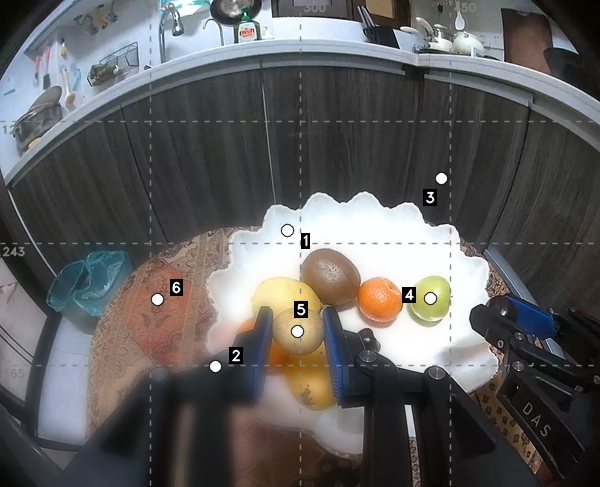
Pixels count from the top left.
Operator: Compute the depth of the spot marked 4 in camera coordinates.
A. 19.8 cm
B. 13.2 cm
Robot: A
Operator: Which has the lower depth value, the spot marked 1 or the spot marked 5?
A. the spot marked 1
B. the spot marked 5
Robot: B
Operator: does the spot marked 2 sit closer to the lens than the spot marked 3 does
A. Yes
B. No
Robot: A
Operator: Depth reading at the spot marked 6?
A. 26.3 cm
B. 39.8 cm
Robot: A
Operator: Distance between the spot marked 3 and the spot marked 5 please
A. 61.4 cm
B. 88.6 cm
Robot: A
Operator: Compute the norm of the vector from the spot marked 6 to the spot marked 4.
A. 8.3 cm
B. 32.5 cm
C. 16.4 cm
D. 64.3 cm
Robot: B
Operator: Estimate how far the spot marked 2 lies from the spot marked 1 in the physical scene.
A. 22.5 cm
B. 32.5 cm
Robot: A
